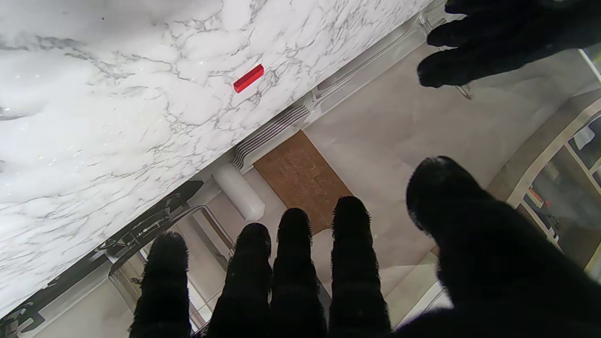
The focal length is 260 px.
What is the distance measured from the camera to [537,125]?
0.865 m

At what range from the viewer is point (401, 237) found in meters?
0.722

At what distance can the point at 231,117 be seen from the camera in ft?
1.403

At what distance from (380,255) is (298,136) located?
0.394m

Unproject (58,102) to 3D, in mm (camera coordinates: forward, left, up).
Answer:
(156, 152, 41)

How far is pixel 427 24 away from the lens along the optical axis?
0.826m

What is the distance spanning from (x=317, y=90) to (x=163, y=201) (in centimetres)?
49.5

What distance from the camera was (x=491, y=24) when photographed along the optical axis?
19.0cm

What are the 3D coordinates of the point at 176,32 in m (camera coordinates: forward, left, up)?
(0.179, 0.087, 0.095)

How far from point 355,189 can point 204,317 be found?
49.2cm

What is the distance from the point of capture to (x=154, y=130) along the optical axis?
276 mm

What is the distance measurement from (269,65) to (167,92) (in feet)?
0.523

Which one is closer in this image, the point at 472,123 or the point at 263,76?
the point at 263,76

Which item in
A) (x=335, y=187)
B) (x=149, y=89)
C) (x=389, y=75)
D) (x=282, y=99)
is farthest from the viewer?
(x=389, y=75)

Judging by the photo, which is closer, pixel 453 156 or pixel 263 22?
pixel 263 22

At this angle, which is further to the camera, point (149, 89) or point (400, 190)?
point (400, 190)

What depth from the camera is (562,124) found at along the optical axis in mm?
880

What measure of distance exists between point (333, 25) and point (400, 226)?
1.801 feet

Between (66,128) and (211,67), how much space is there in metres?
0.128

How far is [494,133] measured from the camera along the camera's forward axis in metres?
0.829

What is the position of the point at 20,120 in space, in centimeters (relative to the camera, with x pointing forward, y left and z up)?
(14.6, 16.6, 2.9)

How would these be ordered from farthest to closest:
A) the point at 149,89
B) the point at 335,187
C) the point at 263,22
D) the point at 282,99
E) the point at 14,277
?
1. the point at 335,187
2. the point at 282,99
3. the point at 14,277
4. the point at 263,22
5. the point at 149,89

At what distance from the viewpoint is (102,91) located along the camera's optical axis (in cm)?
17.7
